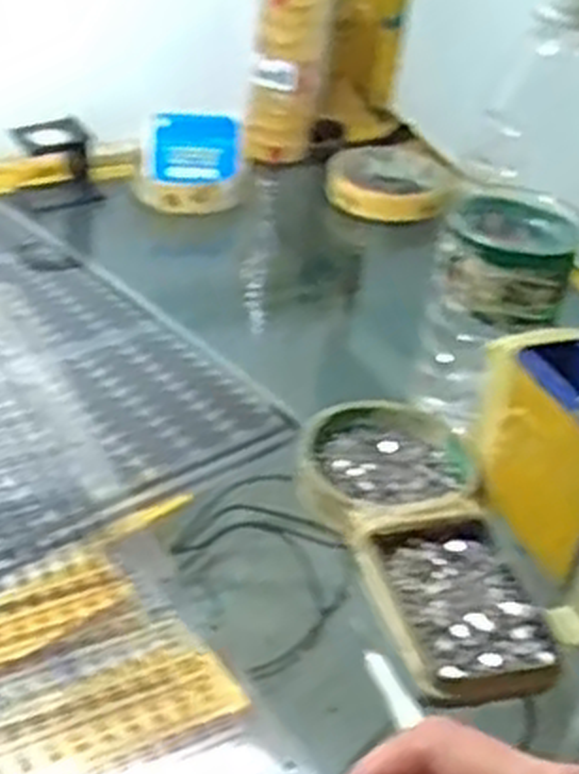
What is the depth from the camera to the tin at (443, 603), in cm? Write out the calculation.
Edges: (410, 512), (504, 700)
Actual span across the line of sight ≈ 8.8 cm
Span in the image = sqrt((504 - 410)^2 + (700 - 512)^2) = 210 px
Focal length ≈ 1050 px
Depth = focal length * actual span / span in the image = 1050 * 8.8 / 210 = 44.0 cm
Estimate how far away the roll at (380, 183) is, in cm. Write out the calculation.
Edges: (324, 183), (451, 183)
Actual span across the line of sight ≈ 9.2 cm
Span in the image = 451 - 324 = 127 px
Depth = focal length * actual span / span in the image = 1050 * 9.2 / 127 = 76.1 cm
